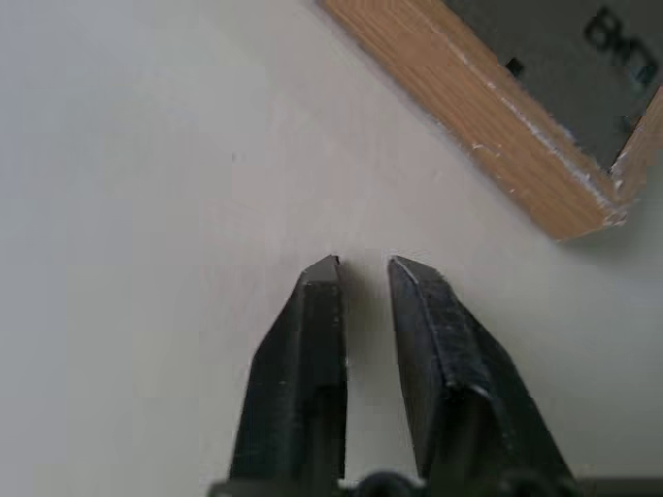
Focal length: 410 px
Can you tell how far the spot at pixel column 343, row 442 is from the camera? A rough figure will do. ~7 cm
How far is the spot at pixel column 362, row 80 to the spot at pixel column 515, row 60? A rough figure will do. ~4 cm
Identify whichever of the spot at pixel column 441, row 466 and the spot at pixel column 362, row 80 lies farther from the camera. The spot at pixel column 362, row 80
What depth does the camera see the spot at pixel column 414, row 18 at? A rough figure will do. ~10 cm
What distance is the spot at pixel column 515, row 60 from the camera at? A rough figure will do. ~10 cm
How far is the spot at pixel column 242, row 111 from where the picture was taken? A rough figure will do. ~11 cm
